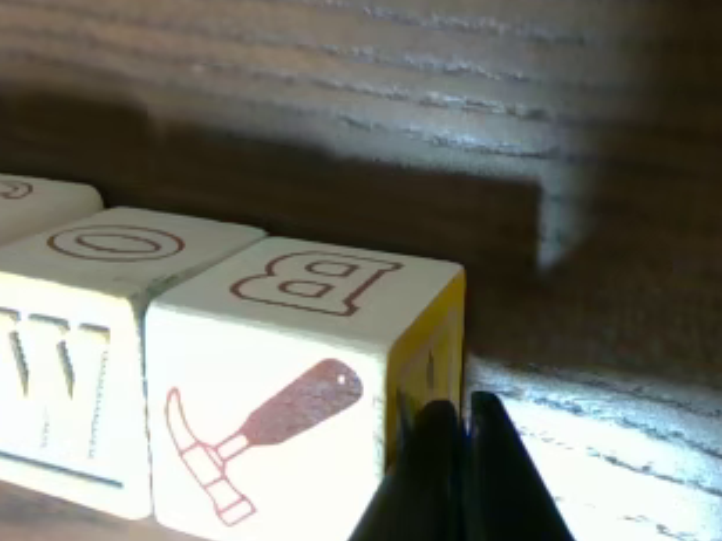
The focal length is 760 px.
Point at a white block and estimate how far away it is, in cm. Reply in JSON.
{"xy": [50, 298], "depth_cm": 9.0}
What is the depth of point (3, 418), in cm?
9.6
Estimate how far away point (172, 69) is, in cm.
11.4
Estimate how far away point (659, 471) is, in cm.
10.3
